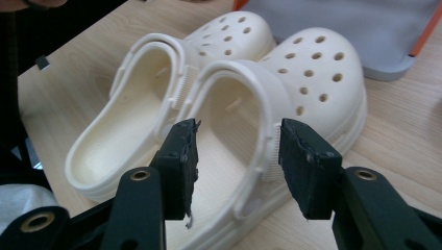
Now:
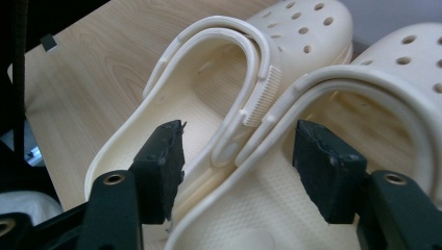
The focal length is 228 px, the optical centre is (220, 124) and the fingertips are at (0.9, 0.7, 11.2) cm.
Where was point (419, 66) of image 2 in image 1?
[299, 58]
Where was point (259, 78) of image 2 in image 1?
[179, 74]
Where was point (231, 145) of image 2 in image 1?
[168, 125]
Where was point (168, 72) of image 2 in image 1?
[126, 77]
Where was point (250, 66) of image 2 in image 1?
[173, 66]
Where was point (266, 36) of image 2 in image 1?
[184, 45]
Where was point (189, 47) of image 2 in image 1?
[138, 57]
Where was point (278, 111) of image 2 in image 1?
[192, 96]
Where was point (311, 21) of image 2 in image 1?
[234, 31]
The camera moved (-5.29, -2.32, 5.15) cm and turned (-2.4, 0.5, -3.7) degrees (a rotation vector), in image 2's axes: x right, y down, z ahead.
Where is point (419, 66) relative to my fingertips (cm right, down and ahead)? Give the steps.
In image 1: (299, 58)
Lens distortion: small
Corrected for the turn = (299, 58) rotated by (2.4, -0.5, 3.7) degrees = (302, 53)
Shift in x = 302 - 419 = -117 px
Pixels from centre = 302 - 220 = 82 px
Depth = (focal length · move right - pixels from centre · move ahead) / shift = (228 · (-5.29) - 82 · 5.15) / (-117) = (-1206.12 - 422.3) / (-117) = -1628.42 / (-117) = 13.9 cm
Right of the camera ≈ 12.3 cm
Down from the camera ≈ -3.6 cm
Offset = (right, down, depth) - fingertips = (12.3, -3.6, 13.9) - (0.9, 0.7, 11.2) = (11.4, -4.3, 2.7) cm
Between the fingers? no
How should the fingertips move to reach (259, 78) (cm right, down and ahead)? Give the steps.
In image 1: (179, 74)
Lens distortion: small
Corrected for the turn = (179, 74) rotated by (2.4, -0.5, 3.7) degrees = (180, 61)
Shift in x = 180 - 259 = -79 px
Pixels from centre = 180 - 220 = -40 px
Depth = (focal length · move right - pixels from centre · move ahead) / shift = (228 · (-5.29) - (-40) · 5.15) / (-79) = (-1206.12 - (-206)) / (-79) = -1000.12 / (-79) = 12.7 cm
Right of the camera = (x - centre x) · depth / focal length = (259 - 220) · 12.7 / 228 = 2.2 cm
Down from the camera = (y - centre y) · depth / focal length = (78 - 124) · 12.7 / 228 = -2.6 cm
Offset = (right, down, depth) - fingertips = (2.2, -2.6, 12.7) - (0.9, 0.7, 11.2) = (1.3, -3.3, 1.5) cm
Between the fingers? no
